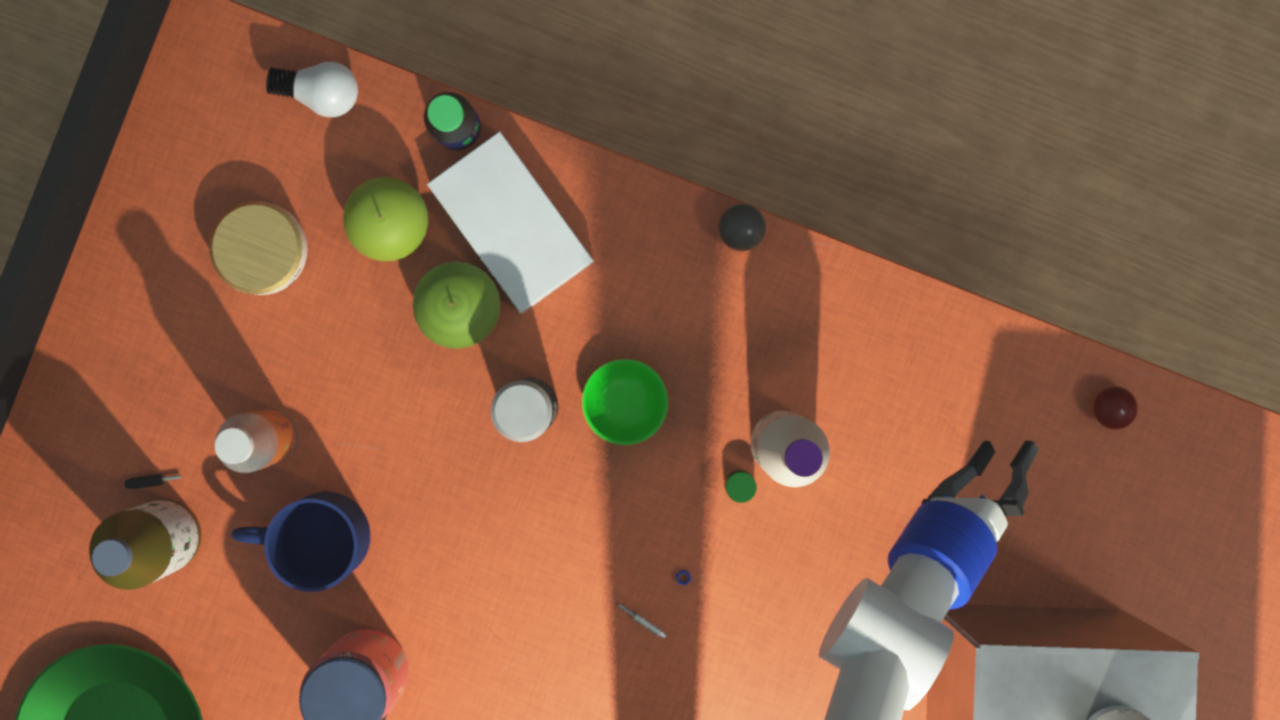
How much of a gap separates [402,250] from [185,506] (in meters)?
0.32

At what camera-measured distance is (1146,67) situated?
2.64 metres

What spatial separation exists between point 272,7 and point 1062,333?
1.34m

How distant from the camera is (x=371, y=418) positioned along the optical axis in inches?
69.53

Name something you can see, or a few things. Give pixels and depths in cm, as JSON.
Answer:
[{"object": "jar", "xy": [355, 679], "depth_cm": 161.9}, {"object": "bowl", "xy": [625, 402], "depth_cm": 176.2}]

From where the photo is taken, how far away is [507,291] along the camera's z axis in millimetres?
1729

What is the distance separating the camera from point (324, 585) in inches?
66.76

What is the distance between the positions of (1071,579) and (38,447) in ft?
3.17

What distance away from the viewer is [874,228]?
264.3cm

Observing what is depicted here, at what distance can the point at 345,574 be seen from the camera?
1684mm

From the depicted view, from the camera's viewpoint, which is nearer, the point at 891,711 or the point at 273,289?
the point at 891,711

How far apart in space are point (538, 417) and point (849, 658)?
37.3 cm

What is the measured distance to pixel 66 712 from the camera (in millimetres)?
1765

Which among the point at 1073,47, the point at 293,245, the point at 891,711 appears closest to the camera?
the point at 891,711

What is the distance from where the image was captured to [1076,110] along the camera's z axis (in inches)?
104.00

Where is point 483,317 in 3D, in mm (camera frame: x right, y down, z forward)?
(-140, -38, 1703)

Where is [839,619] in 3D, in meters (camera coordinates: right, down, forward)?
(0.151, 0.197, 1.441)

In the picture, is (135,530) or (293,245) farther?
(293,245)
